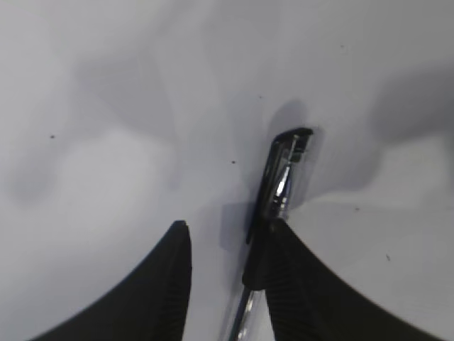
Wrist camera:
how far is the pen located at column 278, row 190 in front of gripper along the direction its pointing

0.5 in

